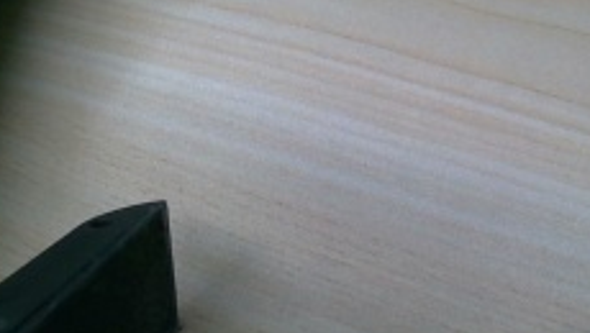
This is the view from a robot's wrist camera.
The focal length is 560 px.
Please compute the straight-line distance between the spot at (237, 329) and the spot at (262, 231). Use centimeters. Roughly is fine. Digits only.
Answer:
2
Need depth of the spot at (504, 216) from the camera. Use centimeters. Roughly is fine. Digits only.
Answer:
10
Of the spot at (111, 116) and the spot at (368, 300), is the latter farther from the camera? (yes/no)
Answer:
No
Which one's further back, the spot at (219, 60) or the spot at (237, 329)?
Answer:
spot at (219, 60)
